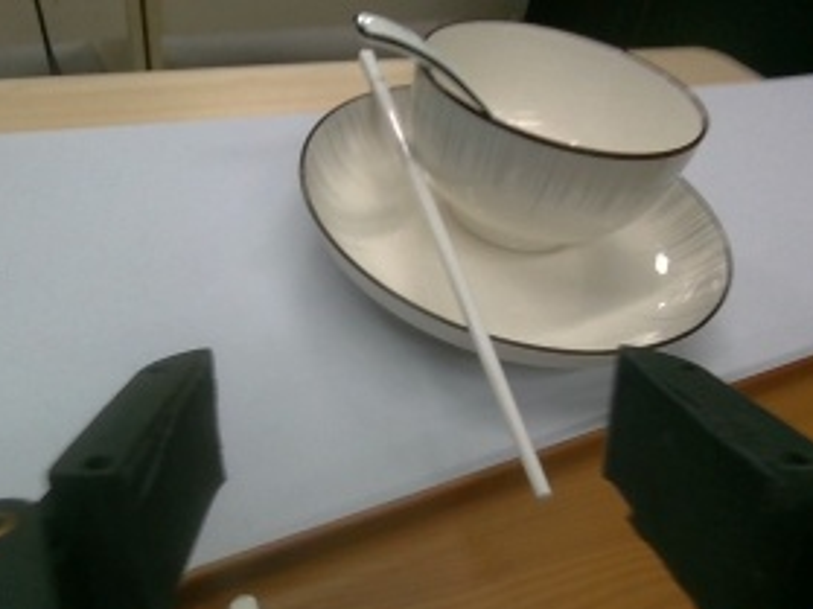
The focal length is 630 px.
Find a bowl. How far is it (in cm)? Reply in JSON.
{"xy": [546, 170], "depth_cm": 21.2}
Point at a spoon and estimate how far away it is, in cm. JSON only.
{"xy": [380, 30], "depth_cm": 21.3}
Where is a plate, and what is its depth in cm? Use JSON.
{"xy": [625, 289], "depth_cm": 26.5}
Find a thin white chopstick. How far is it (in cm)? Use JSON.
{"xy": [488, 356], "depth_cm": 19.1}
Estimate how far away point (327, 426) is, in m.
0.208
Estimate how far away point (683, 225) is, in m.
0.274
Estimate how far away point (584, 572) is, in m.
0.181
